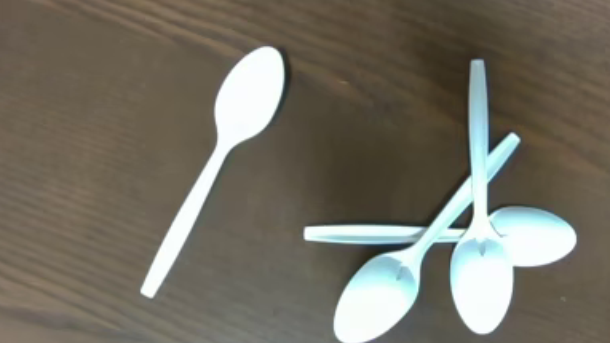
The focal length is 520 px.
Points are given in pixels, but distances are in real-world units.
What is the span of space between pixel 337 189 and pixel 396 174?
38 millimetres

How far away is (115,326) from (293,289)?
10.6 centimetres

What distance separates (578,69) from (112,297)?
33.1 cm

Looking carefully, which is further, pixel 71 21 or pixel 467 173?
pixel 71 21

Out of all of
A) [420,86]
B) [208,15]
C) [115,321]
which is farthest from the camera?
[208,15]

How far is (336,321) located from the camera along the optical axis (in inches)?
11.51

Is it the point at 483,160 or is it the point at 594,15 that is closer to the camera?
the point at 483,160

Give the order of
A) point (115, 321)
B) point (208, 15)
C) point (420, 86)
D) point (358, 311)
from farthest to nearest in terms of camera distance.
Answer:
point (208, 15), point (420, 86), point (115, 321), point (358, 311)

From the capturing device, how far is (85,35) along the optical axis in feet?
1.19

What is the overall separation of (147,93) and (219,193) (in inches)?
3.25

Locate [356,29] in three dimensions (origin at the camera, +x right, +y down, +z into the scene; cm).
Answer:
(3.5, -9.5, 35.2)

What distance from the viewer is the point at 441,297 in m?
0.30

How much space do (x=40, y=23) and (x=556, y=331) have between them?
38.5 cm

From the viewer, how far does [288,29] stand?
0.35m

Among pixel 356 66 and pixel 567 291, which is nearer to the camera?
pixel 567 291

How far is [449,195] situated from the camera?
12.56 inches

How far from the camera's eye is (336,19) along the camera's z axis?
13.97 inches

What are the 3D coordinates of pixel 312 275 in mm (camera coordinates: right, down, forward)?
(5, 63, 312)

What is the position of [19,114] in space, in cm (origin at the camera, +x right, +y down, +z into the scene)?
(-18.0, -3.6, 35.0)

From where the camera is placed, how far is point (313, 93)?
13.46 inches

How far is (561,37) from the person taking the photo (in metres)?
0.34

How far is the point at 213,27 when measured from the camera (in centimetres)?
35.8
